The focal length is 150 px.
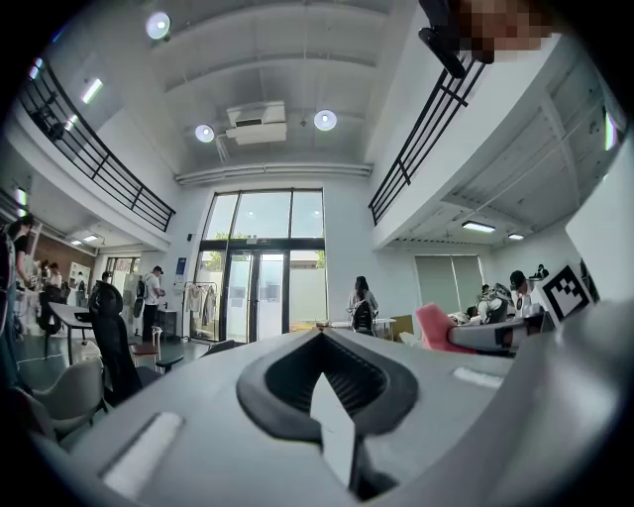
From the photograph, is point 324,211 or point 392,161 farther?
point 324,211

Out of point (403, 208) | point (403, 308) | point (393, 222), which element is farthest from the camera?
point (403, 308)

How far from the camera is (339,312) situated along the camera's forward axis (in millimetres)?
3030

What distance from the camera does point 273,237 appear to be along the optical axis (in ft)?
12.17

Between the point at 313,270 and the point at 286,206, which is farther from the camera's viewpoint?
the point at 286,206

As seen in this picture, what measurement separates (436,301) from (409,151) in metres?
3.56

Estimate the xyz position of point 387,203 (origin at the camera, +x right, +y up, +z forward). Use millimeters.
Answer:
(1503, 1148, 3004)

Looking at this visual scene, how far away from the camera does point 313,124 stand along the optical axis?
10.864ft

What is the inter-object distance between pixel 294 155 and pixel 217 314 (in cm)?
476.9

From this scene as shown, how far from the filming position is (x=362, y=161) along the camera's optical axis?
12.284ft

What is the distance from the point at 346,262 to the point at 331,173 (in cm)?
256.7

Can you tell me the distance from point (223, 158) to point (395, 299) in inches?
231.44

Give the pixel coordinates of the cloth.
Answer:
[436,326]

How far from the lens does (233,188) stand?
396.1cm

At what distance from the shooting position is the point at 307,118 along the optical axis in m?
3.13

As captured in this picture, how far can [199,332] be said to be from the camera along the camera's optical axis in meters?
2.88

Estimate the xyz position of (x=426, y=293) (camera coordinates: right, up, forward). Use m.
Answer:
(2.721, -0.952, 3.268)

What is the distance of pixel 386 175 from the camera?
2.82 m
